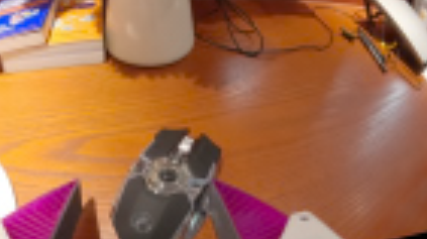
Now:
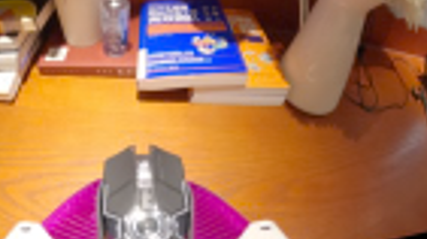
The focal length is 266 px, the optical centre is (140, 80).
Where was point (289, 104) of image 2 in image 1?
[113, 59]
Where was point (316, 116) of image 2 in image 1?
[148, 67]
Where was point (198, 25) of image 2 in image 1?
[26, 5]
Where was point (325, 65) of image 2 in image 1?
[132, 0]
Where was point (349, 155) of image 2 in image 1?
[201, 105]
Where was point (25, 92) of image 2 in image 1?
out of view
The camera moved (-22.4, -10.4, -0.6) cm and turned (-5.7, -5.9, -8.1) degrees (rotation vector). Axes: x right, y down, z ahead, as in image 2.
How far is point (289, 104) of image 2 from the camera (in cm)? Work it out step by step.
In image 1: (113, 59)
Lens distortion: too large to triangulate
Depth by eye: about 37.2 cm
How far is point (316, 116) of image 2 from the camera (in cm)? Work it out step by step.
In image 1: (148, 67)
Lens distortion: too large to triangulate
Depth by eye: about 35.3 cm
